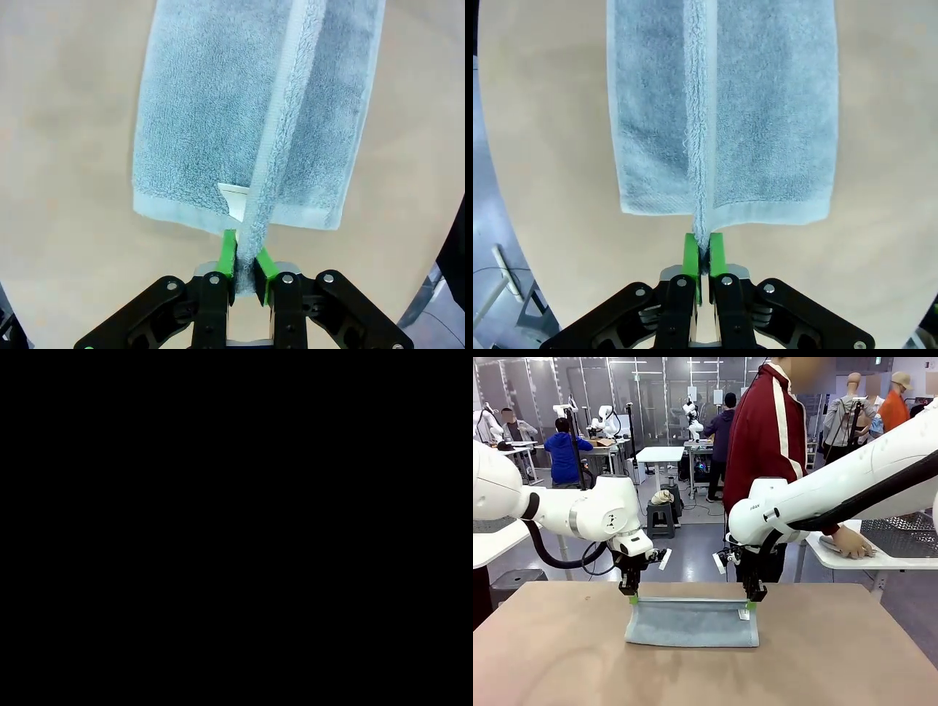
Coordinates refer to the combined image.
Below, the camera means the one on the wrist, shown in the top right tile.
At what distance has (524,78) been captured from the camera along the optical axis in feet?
0.581

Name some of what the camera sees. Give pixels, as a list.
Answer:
- towel (720, 109)

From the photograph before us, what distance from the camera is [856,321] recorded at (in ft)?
0.963

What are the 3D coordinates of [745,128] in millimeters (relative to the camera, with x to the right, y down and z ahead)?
(30, -37, 188)

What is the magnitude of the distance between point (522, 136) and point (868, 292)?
42.1 cm

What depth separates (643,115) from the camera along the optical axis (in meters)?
0.192

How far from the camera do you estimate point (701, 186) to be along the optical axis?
0.145 meters

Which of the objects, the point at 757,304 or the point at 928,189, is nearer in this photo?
the point at 757,304

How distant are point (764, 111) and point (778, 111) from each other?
11 millimetres

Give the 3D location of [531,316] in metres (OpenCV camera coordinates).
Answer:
(-0.948, 0.748, 1.088)

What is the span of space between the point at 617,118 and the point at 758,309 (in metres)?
0.164

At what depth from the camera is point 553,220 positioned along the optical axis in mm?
225

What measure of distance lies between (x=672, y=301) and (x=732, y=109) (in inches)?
5.35

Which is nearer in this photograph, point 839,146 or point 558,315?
point 839,146

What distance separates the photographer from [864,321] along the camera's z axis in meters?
0.295

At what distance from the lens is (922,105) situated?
0.186 m

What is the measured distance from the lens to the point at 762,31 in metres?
0.163

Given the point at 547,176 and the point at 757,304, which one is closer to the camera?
the point at 757,304
